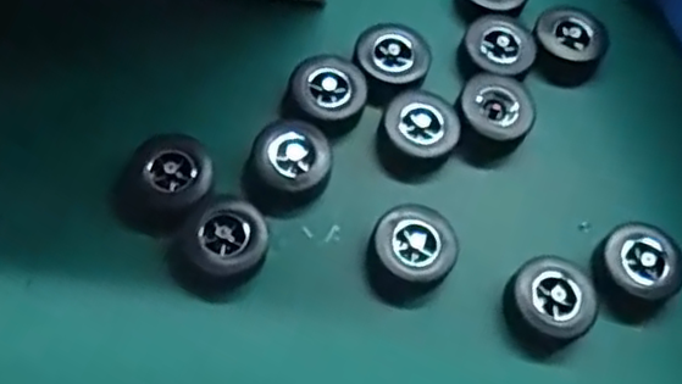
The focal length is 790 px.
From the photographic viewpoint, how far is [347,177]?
0.378m

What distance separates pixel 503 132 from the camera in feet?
1.253

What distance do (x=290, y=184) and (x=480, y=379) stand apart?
13.7cm

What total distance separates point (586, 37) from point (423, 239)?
14.5cm

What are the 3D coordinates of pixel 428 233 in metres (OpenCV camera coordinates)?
(0.039, 0.018, 0.354)

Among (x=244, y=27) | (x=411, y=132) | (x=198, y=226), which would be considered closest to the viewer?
(x=198, y=226)

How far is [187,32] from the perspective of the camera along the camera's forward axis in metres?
0.422

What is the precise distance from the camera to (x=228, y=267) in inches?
13.33

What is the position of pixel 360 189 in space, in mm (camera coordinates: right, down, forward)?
(9, -1, 379)

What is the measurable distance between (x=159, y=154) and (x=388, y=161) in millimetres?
109

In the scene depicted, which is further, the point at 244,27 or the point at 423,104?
the point at 244,27

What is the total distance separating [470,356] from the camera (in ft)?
1.287

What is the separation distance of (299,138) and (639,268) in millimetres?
164

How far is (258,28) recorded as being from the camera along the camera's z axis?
0.418m

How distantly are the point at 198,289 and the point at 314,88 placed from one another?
4.29 inches

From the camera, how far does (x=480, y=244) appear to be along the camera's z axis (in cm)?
39.3

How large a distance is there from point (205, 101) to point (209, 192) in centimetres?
8.1

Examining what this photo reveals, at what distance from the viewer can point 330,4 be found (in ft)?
1.373

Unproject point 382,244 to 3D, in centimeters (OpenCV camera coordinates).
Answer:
(1.8, 2.3, 34.8)

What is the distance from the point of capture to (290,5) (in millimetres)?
418

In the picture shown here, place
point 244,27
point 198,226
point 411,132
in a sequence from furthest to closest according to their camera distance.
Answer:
point 244,27 → point 411,132 → point 198,226

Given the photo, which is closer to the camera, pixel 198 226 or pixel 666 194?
pixel 198 226

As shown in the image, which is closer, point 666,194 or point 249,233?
point 249,233
